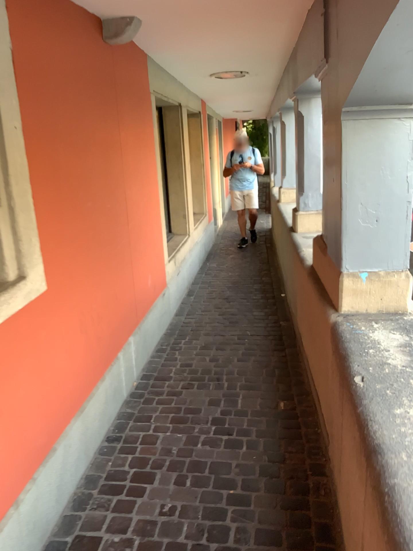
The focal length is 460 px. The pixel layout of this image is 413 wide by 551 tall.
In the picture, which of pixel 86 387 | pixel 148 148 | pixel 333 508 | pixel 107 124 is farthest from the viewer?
pixel 148 148

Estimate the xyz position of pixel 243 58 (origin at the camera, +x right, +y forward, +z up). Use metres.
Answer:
(0.30, 3.84, 1.79)

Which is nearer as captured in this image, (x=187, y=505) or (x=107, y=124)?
(x=187, y=505)

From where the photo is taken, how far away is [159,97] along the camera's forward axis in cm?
386

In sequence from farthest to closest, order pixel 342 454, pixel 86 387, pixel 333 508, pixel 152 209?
pixel 152 209 → pixel 86 387 → pixel 333 508 → pixel 342 454

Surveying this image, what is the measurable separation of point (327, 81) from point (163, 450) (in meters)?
1.88

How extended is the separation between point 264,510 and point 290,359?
1394mm

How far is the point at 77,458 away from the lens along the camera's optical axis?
2076 millimetres

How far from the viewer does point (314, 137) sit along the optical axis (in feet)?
11.9

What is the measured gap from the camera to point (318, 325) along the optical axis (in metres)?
2.39

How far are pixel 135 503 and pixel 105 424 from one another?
58cm

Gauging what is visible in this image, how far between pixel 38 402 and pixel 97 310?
0.71 metres

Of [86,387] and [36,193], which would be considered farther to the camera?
[86,387]

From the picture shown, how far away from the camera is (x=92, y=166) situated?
7.69 ft

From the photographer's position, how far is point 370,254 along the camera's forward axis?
2027 mm

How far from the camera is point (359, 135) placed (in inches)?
74.6

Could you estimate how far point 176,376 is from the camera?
3.00 meters

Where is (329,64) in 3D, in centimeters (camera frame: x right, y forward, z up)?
(51, 195, 88)

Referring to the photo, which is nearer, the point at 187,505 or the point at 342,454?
the point at 342,454

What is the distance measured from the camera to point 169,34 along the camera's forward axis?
2.89 m

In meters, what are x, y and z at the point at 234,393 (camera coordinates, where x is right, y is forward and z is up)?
(0.16, 2.77, -0.72)

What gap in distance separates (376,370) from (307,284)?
1.26 meters

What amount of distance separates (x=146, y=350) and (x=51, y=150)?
5.54 ft
